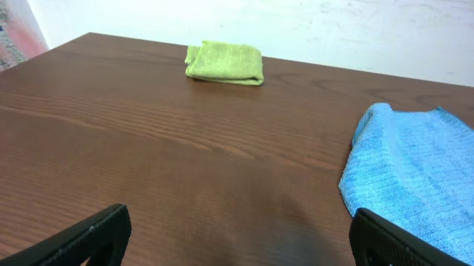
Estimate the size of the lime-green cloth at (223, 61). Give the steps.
Real span ≈ 15.7 cm
Edge pixels: (186, 58), (262, 66)
Span in the image = √((262 − 186)² + (66 − 58)²) = 76 px
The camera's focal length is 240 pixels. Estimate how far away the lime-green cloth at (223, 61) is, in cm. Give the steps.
Depth = focal length × real span ÷ span in the image = 240 × 15.7 ÷ 76 = 49.6 cm
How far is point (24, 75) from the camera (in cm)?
45.6
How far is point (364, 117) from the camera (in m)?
0.392
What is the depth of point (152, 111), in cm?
39.1
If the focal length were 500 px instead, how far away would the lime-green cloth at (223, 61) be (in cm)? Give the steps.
Depth = focal length × real span ÷ span in the image = 500 × 15.7 ÷ 76 = 103.3 cm
